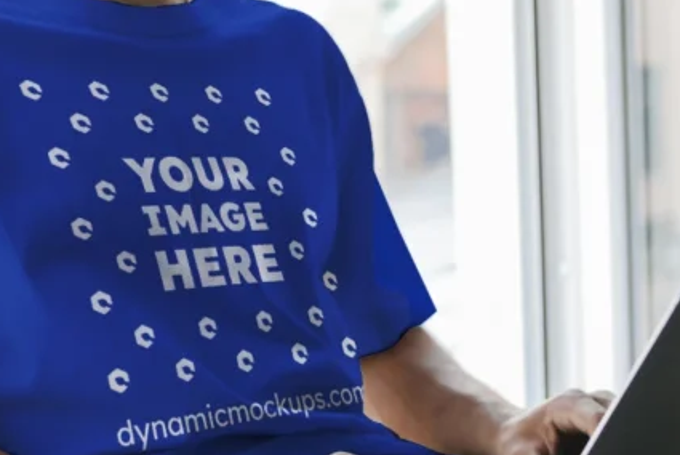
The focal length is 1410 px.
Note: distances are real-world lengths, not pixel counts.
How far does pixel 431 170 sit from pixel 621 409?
1.73m

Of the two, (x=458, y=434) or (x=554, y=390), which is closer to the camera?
(x=458, y=434)

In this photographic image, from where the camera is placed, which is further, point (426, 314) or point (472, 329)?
point (472, 329)

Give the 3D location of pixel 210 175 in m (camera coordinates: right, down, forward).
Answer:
(-0.11, -0.04, 1.23)

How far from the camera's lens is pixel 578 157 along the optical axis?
8.41 feet

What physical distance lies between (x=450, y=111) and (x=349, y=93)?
1.14m

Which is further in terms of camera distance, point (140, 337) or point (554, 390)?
point (554, 390)

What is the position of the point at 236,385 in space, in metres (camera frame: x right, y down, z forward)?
(-0.09, 0.13, 1.17)

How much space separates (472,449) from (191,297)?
0.35m

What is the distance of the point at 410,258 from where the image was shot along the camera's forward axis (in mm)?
1476

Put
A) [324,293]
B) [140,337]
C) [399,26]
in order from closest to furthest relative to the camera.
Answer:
[140,337] < [324,293] < [399,26]

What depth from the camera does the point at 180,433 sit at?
1.11 meters

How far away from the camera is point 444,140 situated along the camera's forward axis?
2.56m

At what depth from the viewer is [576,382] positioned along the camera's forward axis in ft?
8.49

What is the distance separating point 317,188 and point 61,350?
13.8 inches

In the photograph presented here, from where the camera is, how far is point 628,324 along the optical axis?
8.29ft

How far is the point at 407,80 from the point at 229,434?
1.42 m

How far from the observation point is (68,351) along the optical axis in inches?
42.7

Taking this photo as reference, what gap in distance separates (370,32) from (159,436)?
1.43m

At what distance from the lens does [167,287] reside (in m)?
1.15

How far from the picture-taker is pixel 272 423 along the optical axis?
3.88ft

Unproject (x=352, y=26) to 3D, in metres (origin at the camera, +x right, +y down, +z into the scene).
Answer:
(0.02, -0.34, 2.41)

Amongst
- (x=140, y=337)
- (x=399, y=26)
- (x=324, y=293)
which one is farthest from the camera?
(x=399, y=26)
